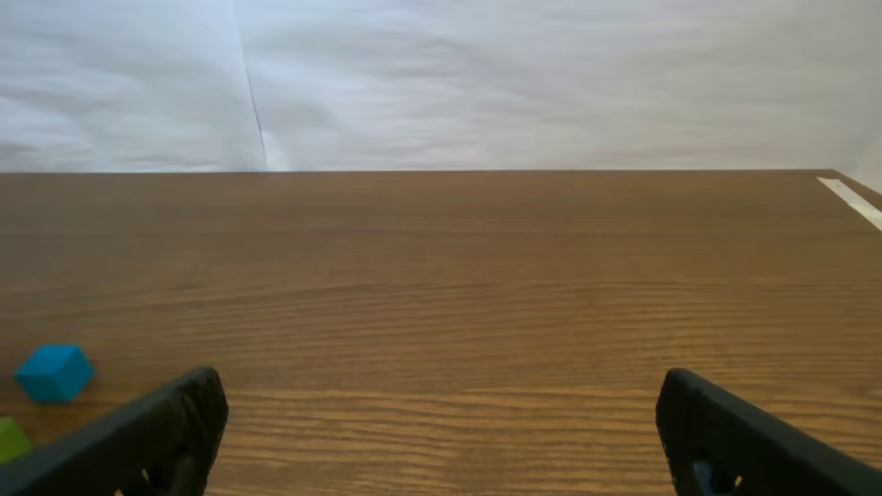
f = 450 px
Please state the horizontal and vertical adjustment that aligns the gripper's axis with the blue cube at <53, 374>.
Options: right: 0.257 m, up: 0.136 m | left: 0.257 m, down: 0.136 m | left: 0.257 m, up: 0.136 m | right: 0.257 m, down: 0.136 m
left: 0.257 m, down: 0.136 m
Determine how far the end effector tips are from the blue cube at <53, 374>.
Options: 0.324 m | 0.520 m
0.324 m
